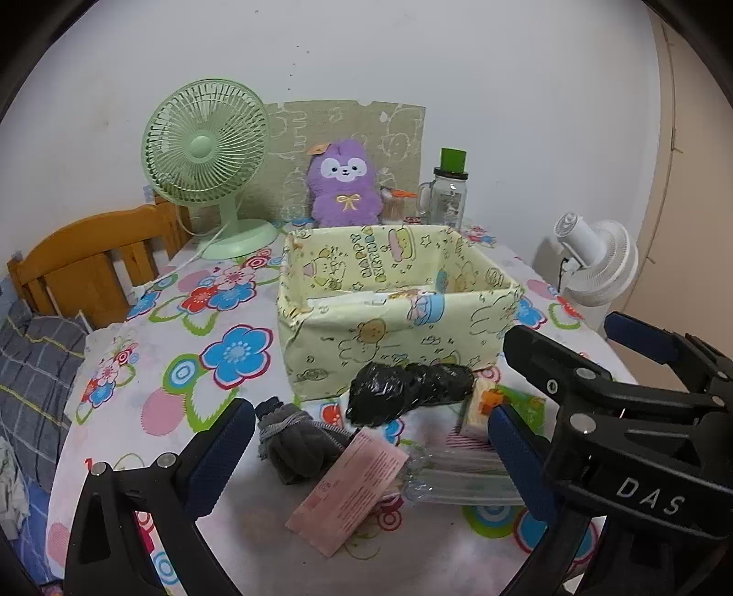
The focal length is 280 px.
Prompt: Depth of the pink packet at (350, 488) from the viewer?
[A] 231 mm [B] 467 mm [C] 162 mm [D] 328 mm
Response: C

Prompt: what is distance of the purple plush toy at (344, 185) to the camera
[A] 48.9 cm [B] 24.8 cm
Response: A

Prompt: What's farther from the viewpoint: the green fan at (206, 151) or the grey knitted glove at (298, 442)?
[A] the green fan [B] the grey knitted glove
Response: A

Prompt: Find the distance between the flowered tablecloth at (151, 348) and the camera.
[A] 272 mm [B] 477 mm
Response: A

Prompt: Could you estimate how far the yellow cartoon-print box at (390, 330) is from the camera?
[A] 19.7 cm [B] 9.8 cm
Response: A

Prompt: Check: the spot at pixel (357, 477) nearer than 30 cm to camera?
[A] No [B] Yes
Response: B

